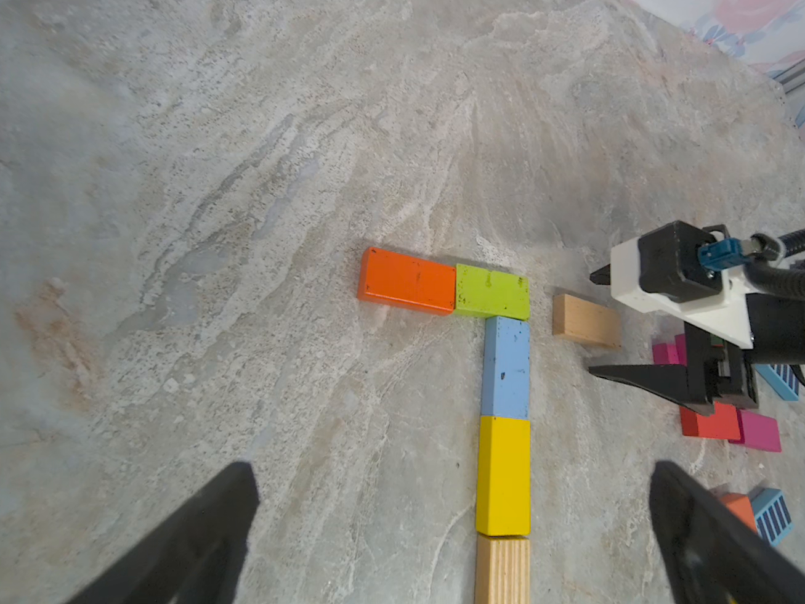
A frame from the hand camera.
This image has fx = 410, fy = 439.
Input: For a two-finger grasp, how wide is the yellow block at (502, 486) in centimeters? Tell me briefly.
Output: Close to 3.3 cm.
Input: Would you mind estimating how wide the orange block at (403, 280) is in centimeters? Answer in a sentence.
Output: My estimate is 3.0 cm.
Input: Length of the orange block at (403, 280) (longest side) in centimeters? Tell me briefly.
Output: 6.2 cm or so.
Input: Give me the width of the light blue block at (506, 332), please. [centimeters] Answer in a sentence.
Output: That'd be about 3.1 cm.
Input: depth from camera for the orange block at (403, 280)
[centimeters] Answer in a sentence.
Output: The orange block at (403, 280) sits about 25.8 cm away.
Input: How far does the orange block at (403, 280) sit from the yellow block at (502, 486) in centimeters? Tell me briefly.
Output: Approximately 13.0 cm.
